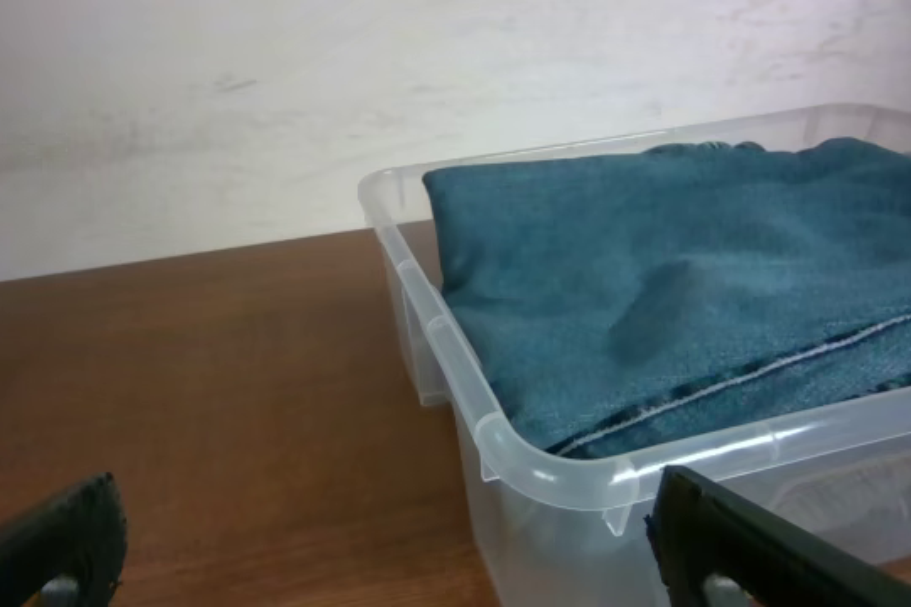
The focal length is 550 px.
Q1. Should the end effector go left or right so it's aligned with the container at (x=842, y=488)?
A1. right

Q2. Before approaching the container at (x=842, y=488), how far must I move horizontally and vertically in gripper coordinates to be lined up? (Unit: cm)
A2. right: 16.2 cm, down: 7.2 cm

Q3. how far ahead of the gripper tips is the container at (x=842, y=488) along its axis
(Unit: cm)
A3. roughly 7.5 cm

